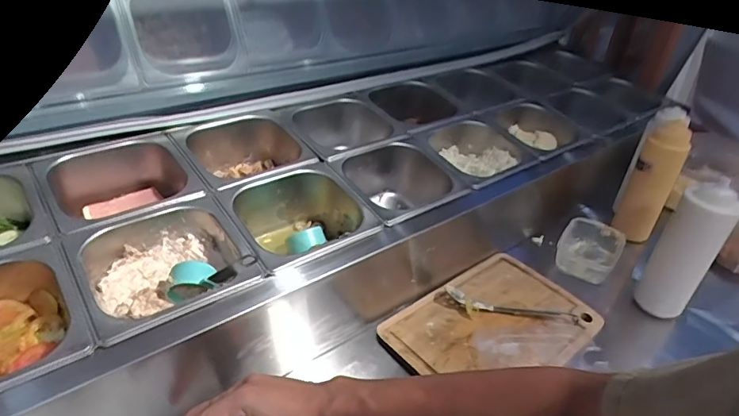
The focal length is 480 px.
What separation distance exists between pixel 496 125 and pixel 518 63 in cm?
40.2

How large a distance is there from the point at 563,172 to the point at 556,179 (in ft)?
0.057

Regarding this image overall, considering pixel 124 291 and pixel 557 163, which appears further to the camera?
pixel 557 163

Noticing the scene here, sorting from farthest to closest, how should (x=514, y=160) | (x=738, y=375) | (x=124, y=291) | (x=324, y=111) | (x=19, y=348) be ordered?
(x=324, y=111) → (x=514, y=160) → (x=124, y=291) → (x=19, y=348) → (x=738, y=375)

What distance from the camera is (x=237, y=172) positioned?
79.1cm

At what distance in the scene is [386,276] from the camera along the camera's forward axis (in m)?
0.756

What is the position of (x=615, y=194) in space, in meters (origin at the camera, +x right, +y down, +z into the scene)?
(0.515, -0.027, 0.997)

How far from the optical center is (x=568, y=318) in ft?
2.286

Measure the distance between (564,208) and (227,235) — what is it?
713 mm

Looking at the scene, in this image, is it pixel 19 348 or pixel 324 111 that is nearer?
pixel 19 348

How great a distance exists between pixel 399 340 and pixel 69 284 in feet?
1.310

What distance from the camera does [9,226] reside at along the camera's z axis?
0.603 m

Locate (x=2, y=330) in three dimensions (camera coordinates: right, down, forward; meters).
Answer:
(-0.373, 0.125, 0.485)

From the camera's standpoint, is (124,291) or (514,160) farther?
(514,160)

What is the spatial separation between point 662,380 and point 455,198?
0.433 meters

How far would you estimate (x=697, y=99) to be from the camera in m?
1.219

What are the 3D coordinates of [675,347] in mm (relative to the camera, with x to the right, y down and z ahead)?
(579, 263, 900)

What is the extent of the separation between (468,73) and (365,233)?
0.674m

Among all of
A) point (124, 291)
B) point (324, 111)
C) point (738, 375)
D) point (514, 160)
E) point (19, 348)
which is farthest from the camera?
point (324, 111)

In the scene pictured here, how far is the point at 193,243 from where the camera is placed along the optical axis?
614 millimetres

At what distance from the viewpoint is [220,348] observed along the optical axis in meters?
0.580

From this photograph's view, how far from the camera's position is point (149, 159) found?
0.693 metres

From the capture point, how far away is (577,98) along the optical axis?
115.9 centimetres
